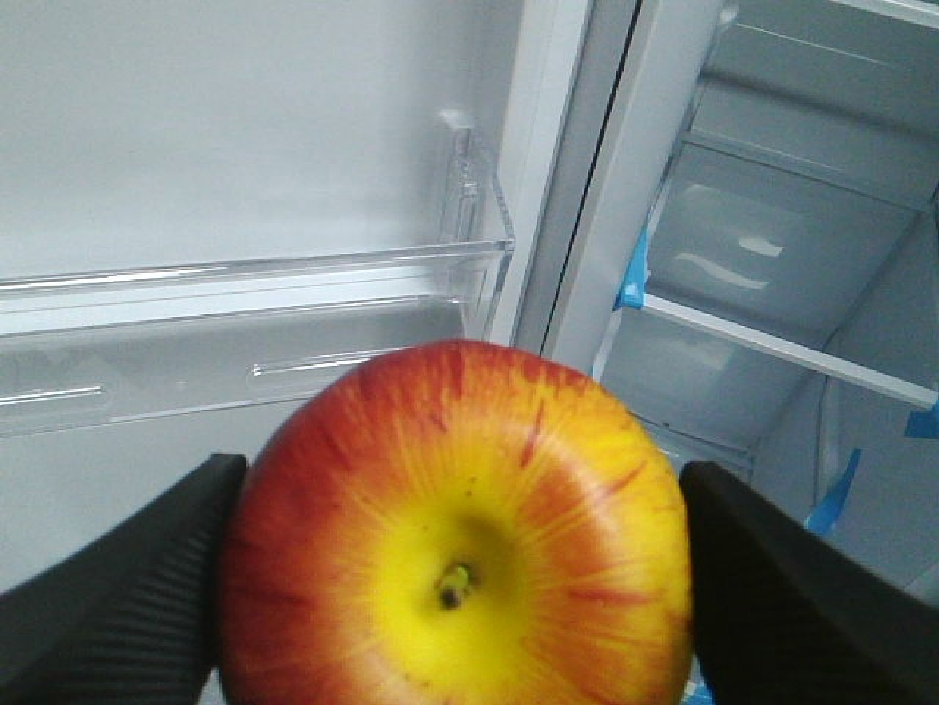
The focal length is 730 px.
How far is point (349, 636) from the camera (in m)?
0.091
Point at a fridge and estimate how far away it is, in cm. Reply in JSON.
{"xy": [346, 182], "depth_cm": 34.9}
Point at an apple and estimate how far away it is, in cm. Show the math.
Location: (458, 532)
Opposite edges: (229, 522), (685, 522)
Span in the image = 685 - 229 = 456 px
True span: about 6.3 cm
Distance from the camera = focal length * true span / span in the image = 730 * 6.3 / 456 = 10.1 cm
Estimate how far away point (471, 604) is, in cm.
9.7
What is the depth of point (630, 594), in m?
0.094
